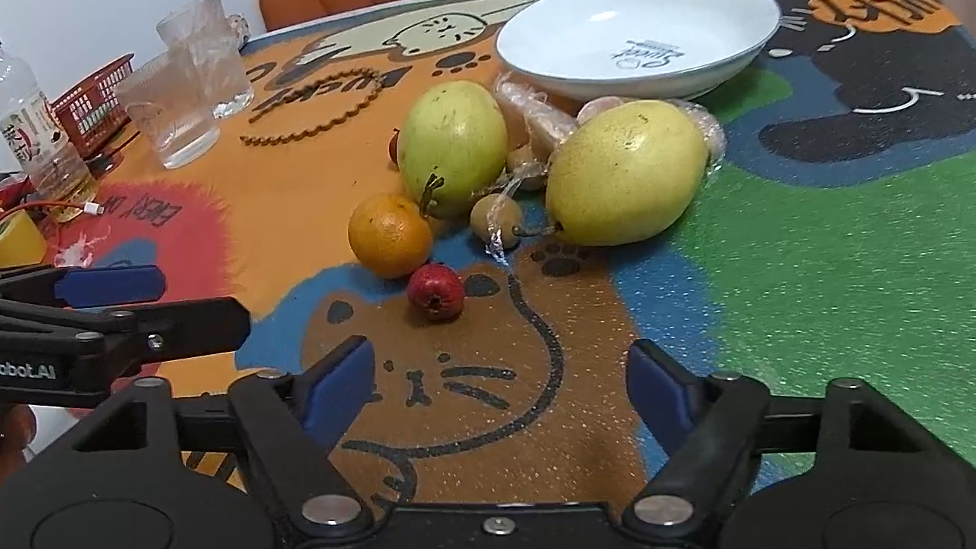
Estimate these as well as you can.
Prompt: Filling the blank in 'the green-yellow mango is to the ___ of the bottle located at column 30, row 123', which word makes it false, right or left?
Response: Left

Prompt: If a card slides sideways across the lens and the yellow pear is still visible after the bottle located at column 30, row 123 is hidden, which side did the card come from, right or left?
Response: Left

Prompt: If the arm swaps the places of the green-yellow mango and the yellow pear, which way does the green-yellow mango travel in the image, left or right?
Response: Right

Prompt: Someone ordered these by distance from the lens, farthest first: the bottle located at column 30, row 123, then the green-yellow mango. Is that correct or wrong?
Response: Correct

